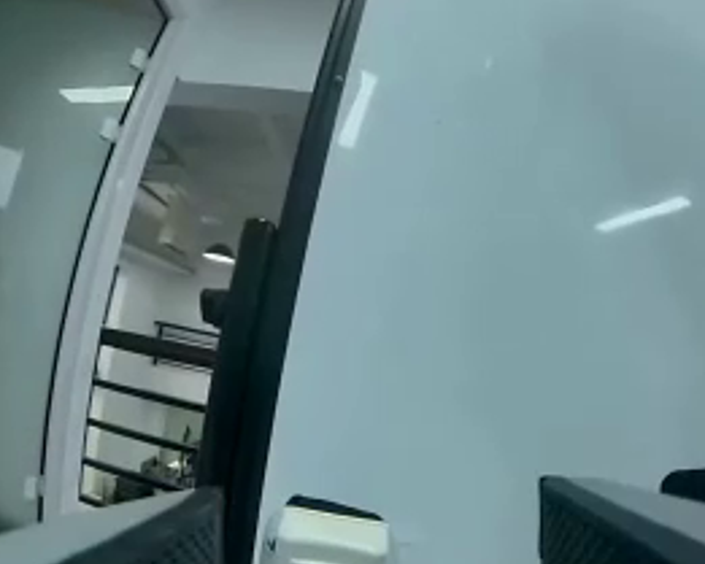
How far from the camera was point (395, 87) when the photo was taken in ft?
0.91

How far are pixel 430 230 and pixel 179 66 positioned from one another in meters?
1.84

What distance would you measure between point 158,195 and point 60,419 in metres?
2.43

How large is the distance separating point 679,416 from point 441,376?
0.20 m

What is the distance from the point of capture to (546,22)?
298 millimetres

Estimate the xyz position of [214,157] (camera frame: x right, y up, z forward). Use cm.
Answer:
(-107.8, 97.3, 305.8)

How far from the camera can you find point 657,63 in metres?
0.30

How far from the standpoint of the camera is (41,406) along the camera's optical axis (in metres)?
1.30

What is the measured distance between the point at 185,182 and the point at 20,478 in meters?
2.54

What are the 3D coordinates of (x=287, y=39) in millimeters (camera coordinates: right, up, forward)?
(-299, 1093, 1683)

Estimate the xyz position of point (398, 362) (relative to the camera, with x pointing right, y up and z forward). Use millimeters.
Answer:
(28, -51, 249)

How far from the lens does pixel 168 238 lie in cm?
329.7

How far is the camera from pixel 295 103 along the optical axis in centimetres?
174.7

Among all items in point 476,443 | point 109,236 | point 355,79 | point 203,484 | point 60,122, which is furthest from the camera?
point 109,236

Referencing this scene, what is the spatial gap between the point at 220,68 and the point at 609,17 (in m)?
1.75

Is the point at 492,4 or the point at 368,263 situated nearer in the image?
the point at 368,263

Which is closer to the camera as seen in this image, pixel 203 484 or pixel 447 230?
pixel 203 484

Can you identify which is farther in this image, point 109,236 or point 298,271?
point 109,236

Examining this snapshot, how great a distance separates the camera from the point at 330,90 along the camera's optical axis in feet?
0.89

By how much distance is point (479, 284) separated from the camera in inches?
10.25

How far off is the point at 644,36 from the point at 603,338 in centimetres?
30.2

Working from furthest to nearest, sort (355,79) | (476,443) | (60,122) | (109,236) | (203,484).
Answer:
(109,236)
(60,122)
(355,79)
(476,443)
(203,484)

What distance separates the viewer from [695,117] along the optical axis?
297mm
